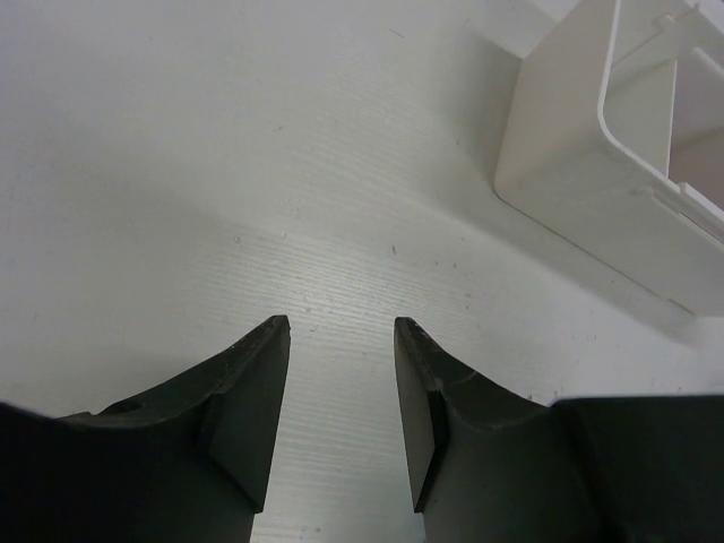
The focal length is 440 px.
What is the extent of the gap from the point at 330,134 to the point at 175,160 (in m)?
0.086

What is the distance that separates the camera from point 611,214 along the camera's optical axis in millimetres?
271

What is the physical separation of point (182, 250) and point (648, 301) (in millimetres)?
347

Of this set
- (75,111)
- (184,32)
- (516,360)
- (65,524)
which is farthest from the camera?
(516,360)

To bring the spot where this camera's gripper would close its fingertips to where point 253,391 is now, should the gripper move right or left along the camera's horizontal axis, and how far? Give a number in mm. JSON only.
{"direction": "left", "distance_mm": 19}

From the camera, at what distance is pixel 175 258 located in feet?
0.675

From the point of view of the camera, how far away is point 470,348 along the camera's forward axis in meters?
0.268

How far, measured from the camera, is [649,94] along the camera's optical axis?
30.8 centimetres

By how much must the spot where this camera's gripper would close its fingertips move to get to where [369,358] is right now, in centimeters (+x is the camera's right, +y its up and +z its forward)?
(0.9, -2.7, 8.9)

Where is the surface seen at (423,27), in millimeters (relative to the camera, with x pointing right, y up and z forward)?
(41, 171, 300)

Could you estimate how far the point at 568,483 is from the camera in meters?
0.038

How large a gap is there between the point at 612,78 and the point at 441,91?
141 mm

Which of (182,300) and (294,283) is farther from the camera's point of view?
(294,283)

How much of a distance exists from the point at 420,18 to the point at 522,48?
0.094 meters

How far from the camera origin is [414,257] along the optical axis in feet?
0.864

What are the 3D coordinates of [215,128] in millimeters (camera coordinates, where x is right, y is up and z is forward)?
(-76, 76, 225)

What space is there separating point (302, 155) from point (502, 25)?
0.690 feet

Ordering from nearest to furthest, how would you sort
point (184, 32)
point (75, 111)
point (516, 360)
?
1. point (75, 111)
2. point (184, 32)
3. point (516, 360)

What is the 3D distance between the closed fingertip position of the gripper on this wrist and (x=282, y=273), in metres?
0.087

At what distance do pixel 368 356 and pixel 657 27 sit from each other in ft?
0.943

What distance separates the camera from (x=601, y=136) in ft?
0.705

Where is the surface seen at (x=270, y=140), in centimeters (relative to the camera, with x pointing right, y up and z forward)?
(-5.0, 7.4, 23.7)

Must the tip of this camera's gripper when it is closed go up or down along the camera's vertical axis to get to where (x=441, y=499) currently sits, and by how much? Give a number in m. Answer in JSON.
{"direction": "down", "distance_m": 0.022}

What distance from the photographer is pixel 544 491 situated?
1.67 inches

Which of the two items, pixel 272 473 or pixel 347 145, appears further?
pixel 347 145

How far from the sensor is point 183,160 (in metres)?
0.215
